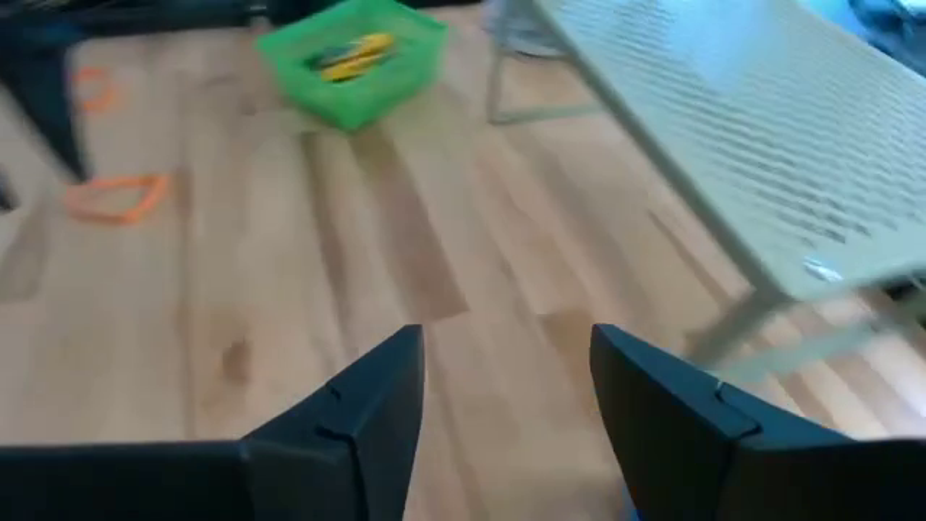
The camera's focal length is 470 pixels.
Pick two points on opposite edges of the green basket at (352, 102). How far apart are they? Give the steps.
Physical size: about 16.7 cm
Edge pixels: (285, 92), (442, 24)
Size in the image = sqrt((442 - 285)^2 + (92 - 24)^2) = 171 px
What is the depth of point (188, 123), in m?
0.433
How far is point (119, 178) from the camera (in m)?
0.382
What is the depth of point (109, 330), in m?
0.299
